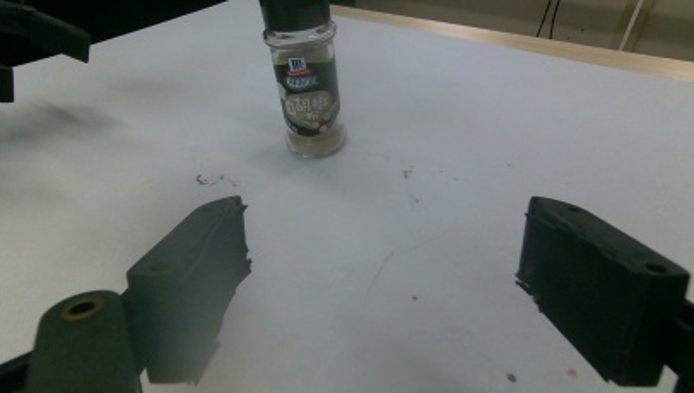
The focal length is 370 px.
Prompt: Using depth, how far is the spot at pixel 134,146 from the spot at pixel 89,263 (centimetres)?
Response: Approx. 11.3cm.

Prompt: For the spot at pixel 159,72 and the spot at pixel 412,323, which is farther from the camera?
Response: The spot at pixel 159,72.

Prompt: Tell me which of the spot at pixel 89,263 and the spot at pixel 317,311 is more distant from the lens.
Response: The spot at pixel 89,263.

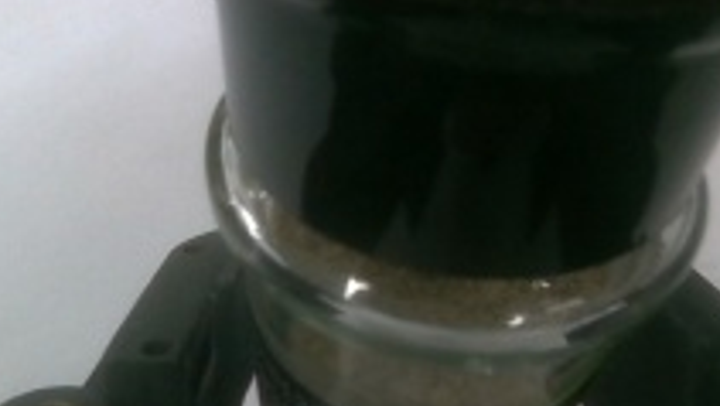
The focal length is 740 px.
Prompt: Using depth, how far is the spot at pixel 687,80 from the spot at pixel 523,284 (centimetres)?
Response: Approx. 1.7cm.

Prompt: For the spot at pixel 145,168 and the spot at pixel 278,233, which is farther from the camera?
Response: The spot at pixel 145,168.

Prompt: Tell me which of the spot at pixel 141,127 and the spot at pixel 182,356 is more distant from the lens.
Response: The spot at pixel 141,127.

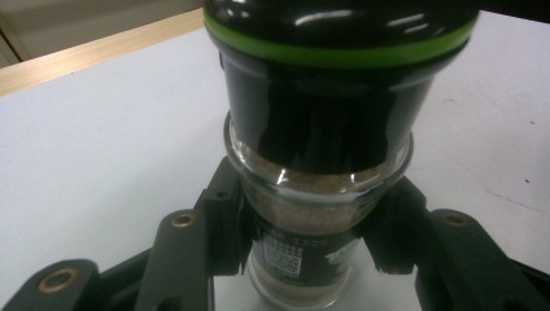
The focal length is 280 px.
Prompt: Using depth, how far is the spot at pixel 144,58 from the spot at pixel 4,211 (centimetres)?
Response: Approx. 15.7cm.

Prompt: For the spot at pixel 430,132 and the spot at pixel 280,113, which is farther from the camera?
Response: The spot at pixel 430,132.

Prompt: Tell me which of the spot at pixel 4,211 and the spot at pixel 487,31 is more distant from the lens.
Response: The spot at pixel 487,31.

